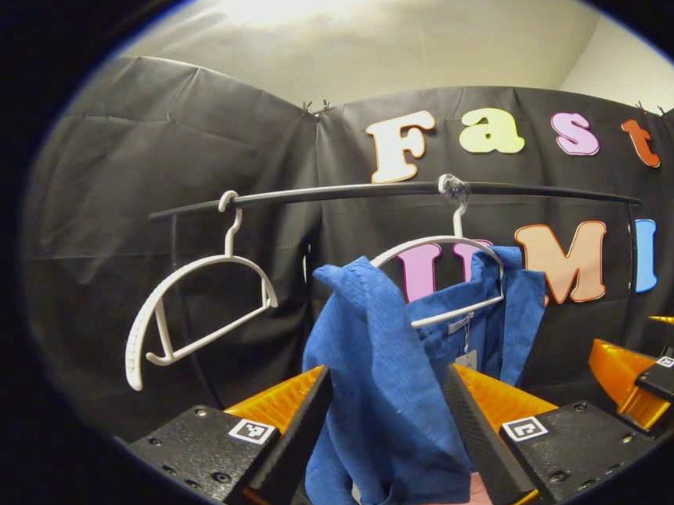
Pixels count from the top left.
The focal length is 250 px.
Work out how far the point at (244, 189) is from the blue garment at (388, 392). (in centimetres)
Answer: 81.6 cm.
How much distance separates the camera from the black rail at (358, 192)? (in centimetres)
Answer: 28.3 cm.
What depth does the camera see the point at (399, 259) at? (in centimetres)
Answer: 77.2 cm.
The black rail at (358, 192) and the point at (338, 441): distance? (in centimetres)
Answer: 28.4 cm.
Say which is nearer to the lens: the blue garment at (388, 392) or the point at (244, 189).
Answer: The blue garment at (388, 392).
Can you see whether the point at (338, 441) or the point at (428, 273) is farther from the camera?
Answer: The point at (428, 273).
